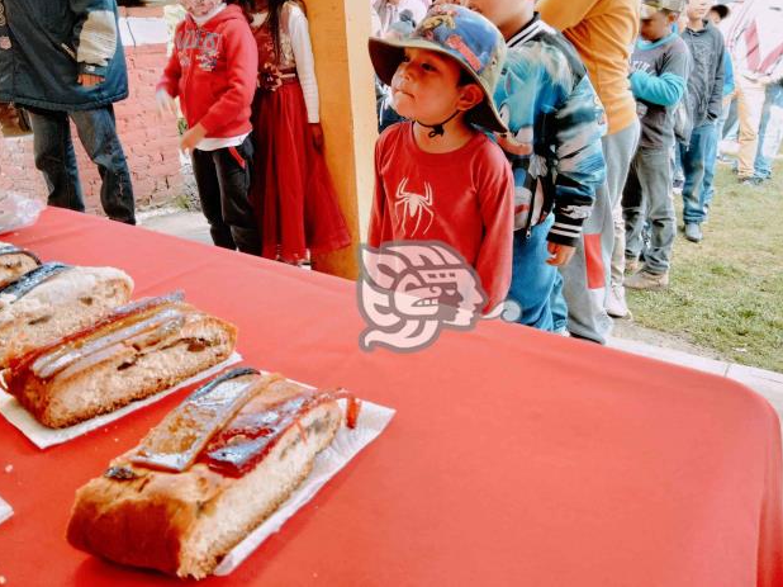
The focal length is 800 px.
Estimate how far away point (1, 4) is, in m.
3.021
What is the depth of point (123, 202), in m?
3.201
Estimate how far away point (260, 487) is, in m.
1.253
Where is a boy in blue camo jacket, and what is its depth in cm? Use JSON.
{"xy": [539, 118], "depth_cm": 206.2}
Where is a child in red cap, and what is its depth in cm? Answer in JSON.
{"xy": [214, 89], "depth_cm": 307.0}
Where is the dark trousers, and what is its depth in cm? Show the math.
Location: (96, 150)
Edges: (29, 107), (134, 222)
Span in the image = sqrt((134 - 29)**2 + (222 - 107)**2) = 156 px
Actual span ~ 61.4 cm
Depth = focal length * actual span / span in the image = 800 * 61.4 / 156 = 314.9 cm
